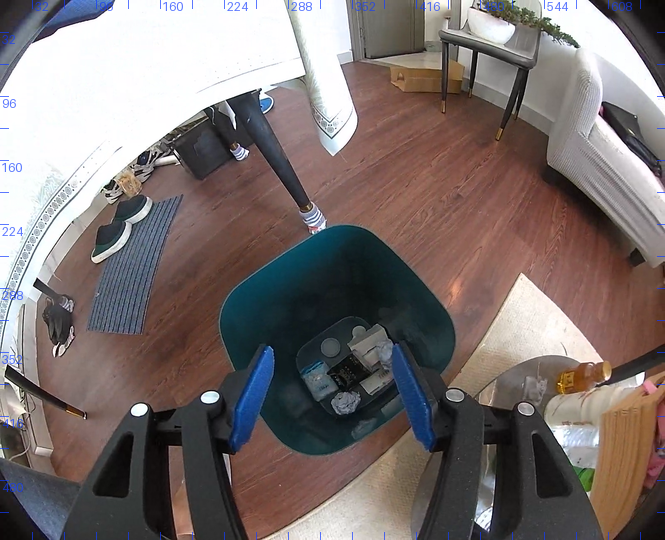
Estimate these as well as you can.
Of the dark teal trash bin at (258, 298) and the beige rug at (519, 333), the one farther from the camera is the beige rug.
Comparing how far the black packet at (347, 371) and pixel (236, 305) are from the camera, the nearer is pixel (236, 305).
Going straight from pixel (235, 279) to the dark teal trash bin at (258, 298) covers 0.341 m.
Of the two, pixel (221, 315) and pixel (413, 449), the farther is pixel (413, 449).
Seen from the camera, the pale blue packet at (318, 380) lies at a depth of 0.476 m.
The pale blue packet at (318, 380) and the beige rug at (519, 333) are 0.479 m apart.
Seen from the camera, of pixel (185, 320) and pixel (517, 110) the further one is pixel (517, 110).
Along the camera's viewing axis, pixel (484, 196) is 0.677 m out.
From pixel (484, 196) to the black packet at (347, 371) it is 0.671 m.
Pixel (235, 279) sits 0.638 m from the camera.
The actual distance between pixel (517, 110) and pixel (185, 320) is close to 1.762 m.
